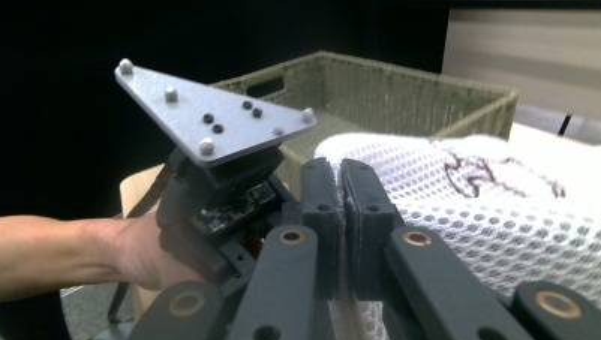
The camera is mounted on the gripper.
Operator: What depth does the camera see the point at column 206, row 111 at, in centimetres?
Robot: Maybe 13.6 cm.
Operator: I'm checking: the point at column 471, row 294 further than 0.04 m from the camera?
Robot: Yes
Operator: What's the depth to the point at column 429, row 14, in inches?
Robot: 48.1 in or so.
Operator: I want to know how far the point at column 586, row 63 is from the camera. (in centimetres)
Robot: I'd say 117.4 cm.
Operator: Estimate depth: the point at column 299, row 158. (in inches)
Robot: I'd say 11.6 in.
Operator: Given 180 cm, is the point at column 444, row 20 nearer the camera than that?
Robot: Yes
